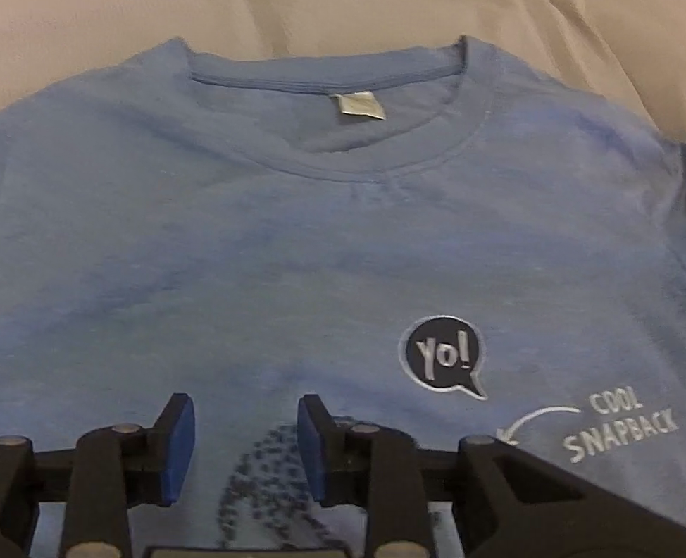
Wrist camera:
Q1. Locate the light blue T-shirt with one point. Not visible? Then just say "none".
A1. (117, 251)

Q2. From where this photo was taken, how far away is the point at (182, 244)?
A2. 8 inches

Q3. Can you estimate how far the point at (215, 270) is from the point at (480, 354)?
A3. 5 inches

